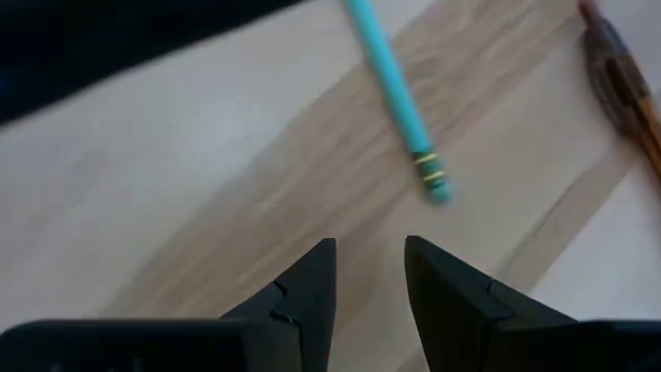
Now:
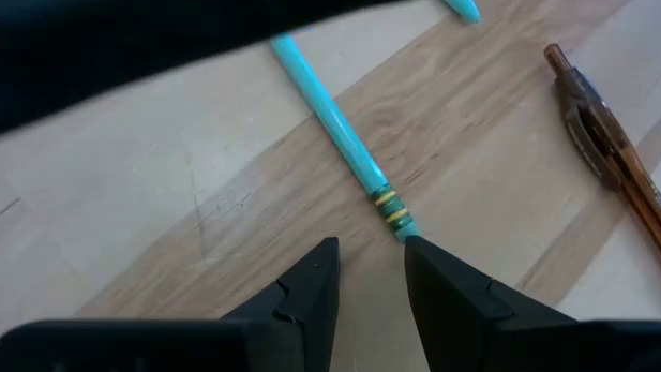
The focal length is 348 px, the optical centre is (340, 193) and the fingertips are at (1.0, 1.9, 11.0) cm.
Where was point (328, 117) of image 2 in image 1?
[381, 62]
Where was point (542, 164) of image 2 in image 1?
[567, 114]
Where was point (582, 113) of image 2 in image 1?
[608, 64]
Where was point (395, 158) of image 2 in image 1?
[433, 108]
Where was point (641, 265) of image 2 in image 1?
[647, 204]
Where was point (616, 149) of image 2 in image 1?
[635, 99]
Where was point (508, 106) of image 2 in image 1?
[539, 56]
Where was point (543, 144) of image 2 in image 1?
[569, 93]
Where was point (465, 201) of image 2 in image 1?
[495, 148]
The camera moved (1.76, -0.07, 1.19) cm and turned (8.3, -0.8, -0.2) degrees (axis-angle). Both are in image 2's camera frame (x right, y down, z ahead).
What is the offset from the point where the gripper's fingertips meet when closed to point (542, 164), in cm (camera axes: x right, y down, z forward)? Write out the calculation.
Same point in image 1: (567, 114)
Lens distortion: small
With the camera's turn undone = (567, 114) rotated by (-8.3, 0.8, 0.2) degrees = (569, 166)
Parallax in x = 569 - 542 = 27 px
Pixels from centre = 569 - 340 = 229 px
Depth = (focal length * move right - pixels from centre * move ahead) / parallax = (348 * 1.76 - 229 * 1.19) / 27 = (612.48 - 272.51) / 27 = 339.97 / 27 = 12.6 cm
Right of the camera = (x - centre x) * depth / focal length = (542 - 340) * 12.6 / 348 = 7.3 cm
Down from the camera = (y - centre y) * depth / focal length = (164 - 193) * 12.6 / 348 = -1.1 cm
Offset = (right, down, depth) - fingertips = (7.3, -1.1, 12.6) - (1.0, 1.9, 11.0) = (6.3, -3.0, 1.6) cm
Between the fingers? no
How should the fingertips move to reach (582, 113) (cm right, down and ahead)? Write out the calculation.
Same point in image 1: (608, 64)
Lens distortion: small
With the camera's turn undone = (608, 64) rotated by (-8.3, 0.8, 0.2) degrees = (605, 119)
Parallax in x = 605 - 582 = 23 px
Pixels from centre = 605 - 340 = 265 px
Depth = (focal length * move right - pixels from centre * move ahead) / parallax = (348 * 1.76 - 265 * 1.19) / 23 = (612.48 - 315.35) / 23 = 297.13 / 23 = 12.9 cm
Right of the camera = (x - centre x) * depth / focal length = (582 - 340) * 12.9 / 348 = 9.0 cm
Down from the camera = (y - centre y) * depth / focal length = (113 - 193) * 12.9 / 348 = -3.0 cm
Offset = (right, down, depth) - fingertips = (9.0, -3.0, 12.9) - (1.0, 1.9, 11.0) = (8.0, -4.9, 1.9) cm
Between the fingers? no
